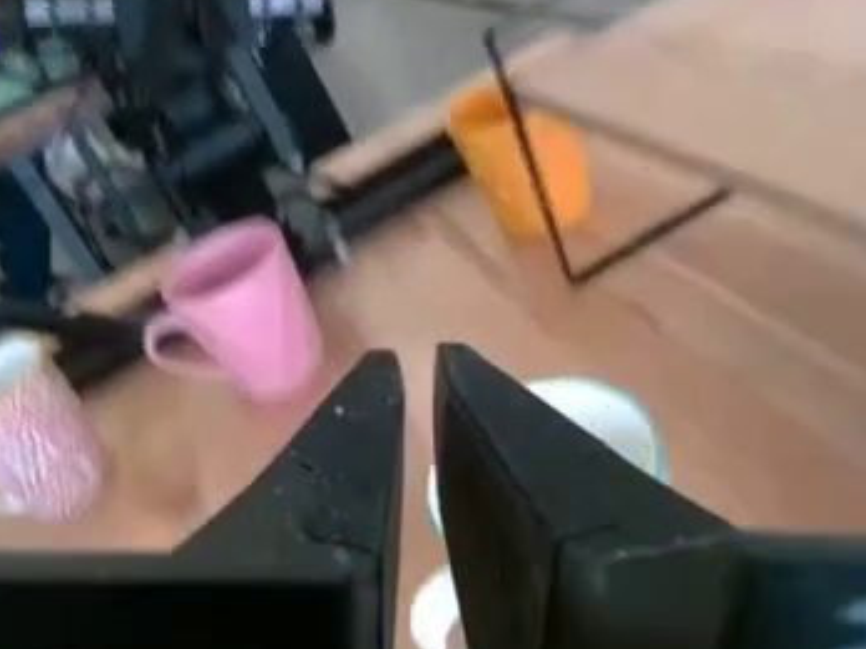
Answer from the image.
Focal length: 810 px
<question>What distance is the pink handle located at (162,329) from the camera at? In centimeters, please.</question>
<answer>Maybe 54.9 cm.</answer>
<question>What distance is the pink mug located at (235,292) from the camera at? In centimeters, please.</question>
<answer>Maybe 51.2 cm.</answer>
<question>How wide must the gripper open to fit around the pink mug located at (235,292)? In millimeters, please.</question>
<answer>Maybe 109 mm.</answer>
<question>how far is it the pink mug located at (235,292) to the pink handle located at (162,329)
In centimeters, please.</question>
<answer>~7.0 cm</answer>
